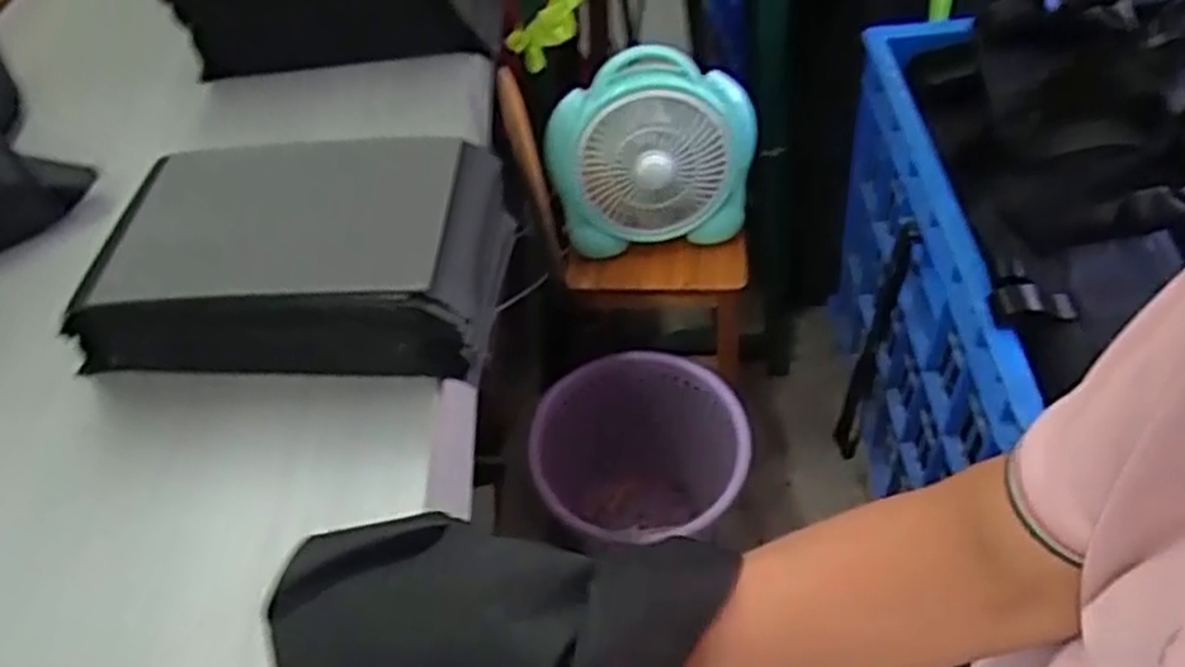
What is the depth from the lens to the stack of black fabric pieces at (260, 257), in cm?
60.4
